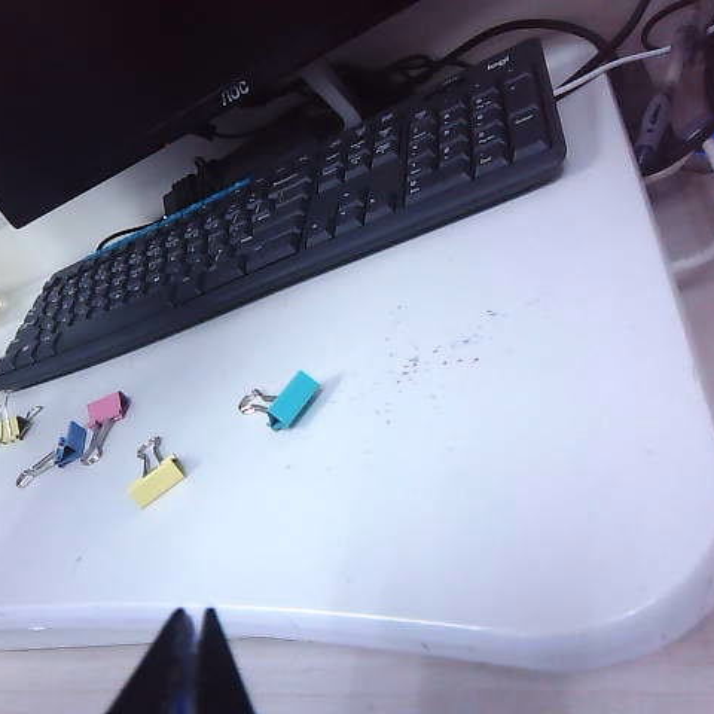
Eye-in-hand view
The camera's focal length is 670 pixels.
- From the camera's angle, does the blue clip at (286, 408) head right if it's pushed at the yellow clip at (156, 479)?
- No.
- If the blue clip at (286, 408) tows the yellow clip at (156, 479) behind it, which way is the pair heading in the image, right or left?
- Right.
